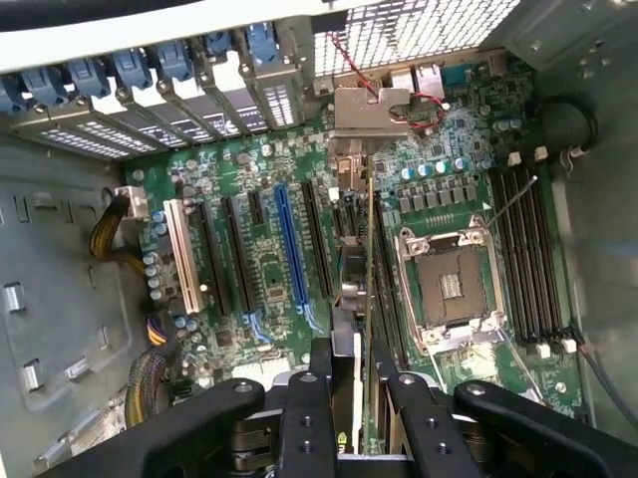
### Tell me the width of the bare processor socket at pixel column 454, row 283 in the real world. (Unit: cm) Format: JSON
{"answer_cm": 7.6}

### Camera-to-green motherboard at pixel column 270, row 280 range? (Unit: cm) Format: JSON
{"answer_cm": 30.5}

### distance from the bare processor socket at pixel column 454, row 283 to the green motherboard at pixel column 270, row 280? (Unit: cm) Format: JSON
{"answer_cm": 14.3}

